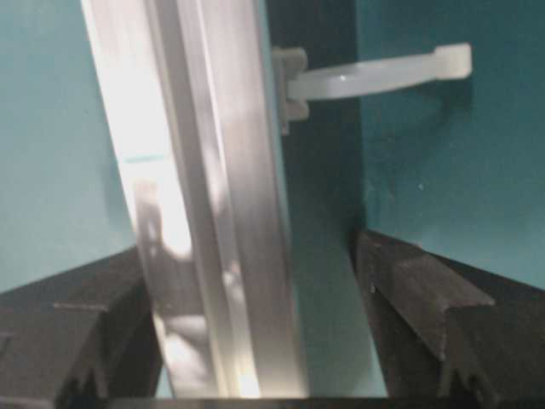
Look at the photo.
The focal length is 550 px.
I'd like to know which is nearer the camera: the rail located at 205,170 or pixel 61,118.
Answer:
The rail located at 205,170 is closest.
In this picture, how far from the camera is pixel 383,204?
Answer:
About 0.163 metres.
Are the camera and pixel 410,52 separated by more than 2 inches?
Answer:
Yes
